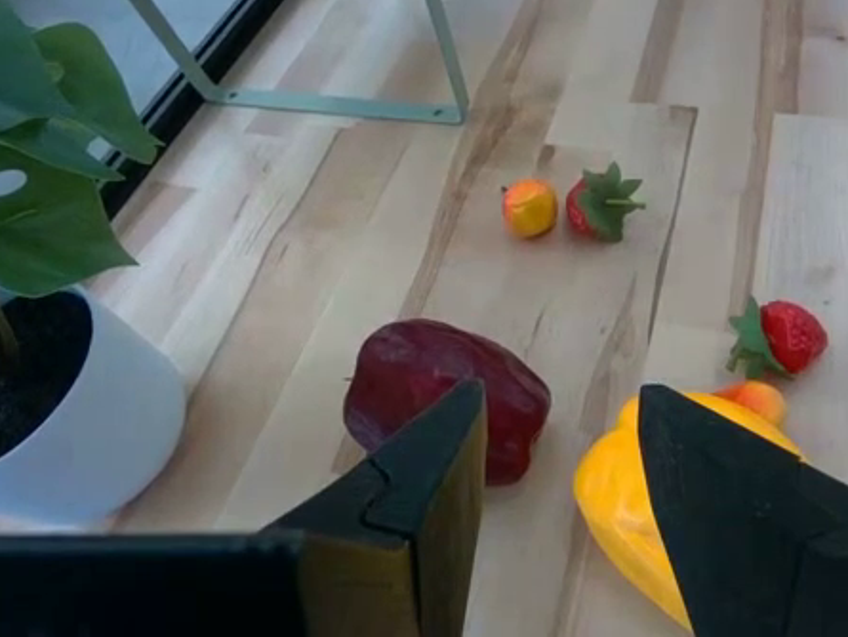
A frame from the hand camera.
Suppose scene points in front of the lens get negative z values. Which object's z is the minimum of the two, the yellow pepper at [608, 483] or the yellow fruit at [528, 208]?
the yellow fruit
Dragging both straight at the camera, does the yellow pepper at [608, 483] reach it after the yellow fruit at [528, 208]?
no
